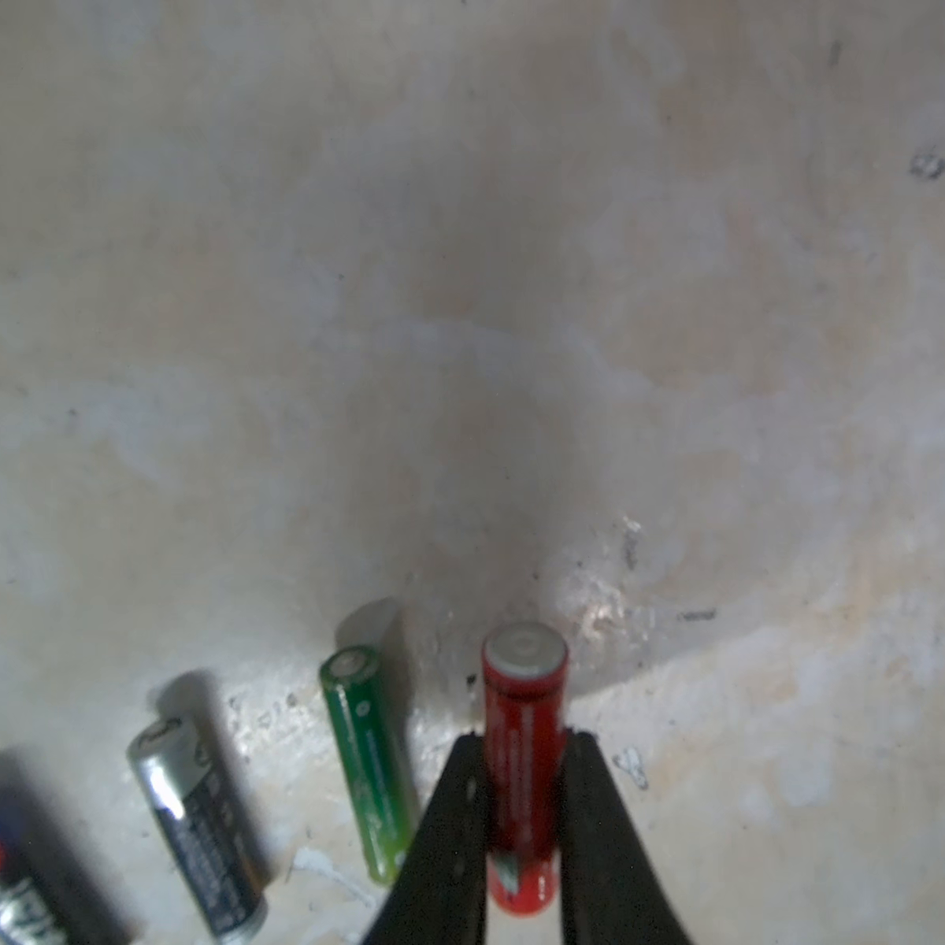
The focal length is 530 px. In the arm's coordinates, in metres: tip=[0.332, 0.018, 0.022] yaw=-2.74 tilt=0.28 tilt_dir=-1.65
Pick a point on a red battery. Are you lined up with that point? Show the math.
Red battery: at (523, 785)
Spot straight below the gripper: (526, 771)
Gap right in the image ~ -0.003 m
Gap up in the image ~ 0.009 m (as if seen from straight overhead; perspective puts the point's pixel below the landing spot)
Image right, in the arm's axes = (cos(yaw), sin(yaw)) = (cos(-2.74), sin(-2.74)) = (-0.920, -0.391)
Image up, in the arm's axes = (-sin(yaw), cos(yaw)) = (0.391, -0.920)
Move = gap right * image right + gap up * image up = -0.003 * (-0.920, -0.391) + 0.009 * (0.391, -0.920) = (0.006, -0.007) m
Target = tip + move = (0.332, 0.018) + (0.006, -0.007) = (0.338, 0.011) m
Length of the move = sqrt(0.006**2 + (-0.007)**2) = 0.009 m
Lined up (within 0.02 m)? 0.009 < 0.02, so yes
